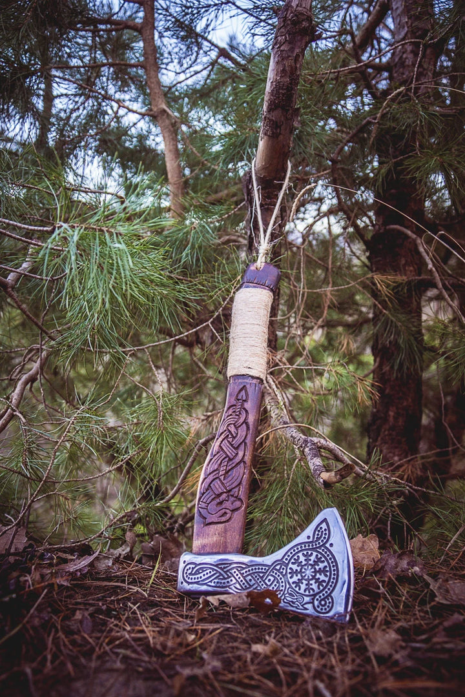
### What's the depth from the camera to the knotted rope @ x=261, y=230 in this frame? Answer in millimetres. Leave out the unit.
642

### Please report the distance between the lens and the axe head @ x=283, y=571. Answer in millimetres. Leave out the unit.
490

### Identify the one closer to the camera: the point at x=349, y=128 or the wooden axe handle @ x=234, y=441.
wooden axe handle @ x=234, y=441

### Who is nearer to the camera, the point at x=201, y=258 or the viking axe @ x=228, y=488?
viking axe @ x=228, y=488

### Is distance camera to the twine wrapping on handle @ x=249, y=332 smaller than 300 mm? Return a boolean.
false

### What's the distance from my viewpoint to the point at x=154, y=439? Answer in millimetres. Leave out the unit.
682

